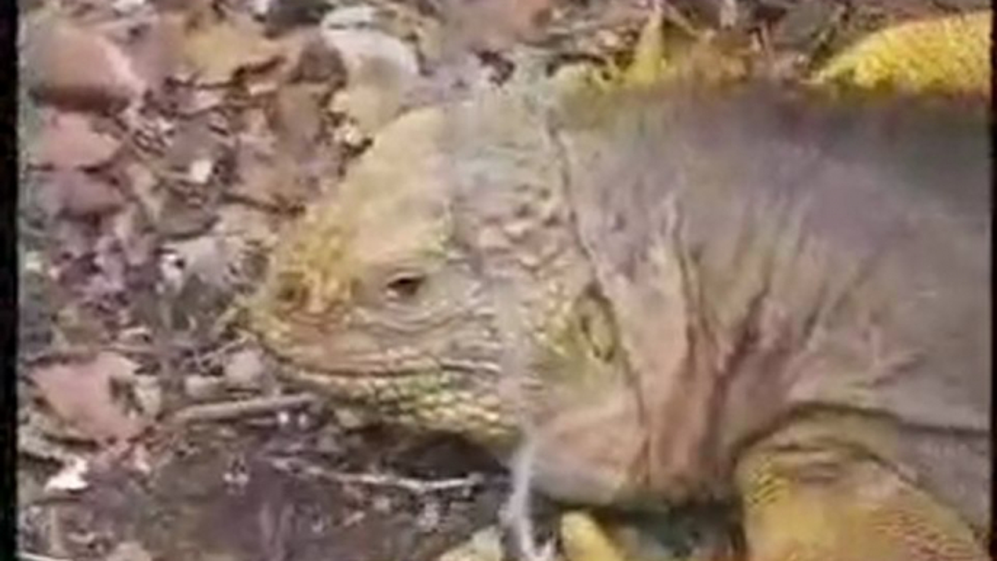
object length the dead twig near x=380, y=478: 0.3 ft
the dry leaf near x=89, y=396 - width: 0.1 ft
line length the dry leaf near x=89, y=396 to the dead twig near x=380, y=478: 0.4 ft
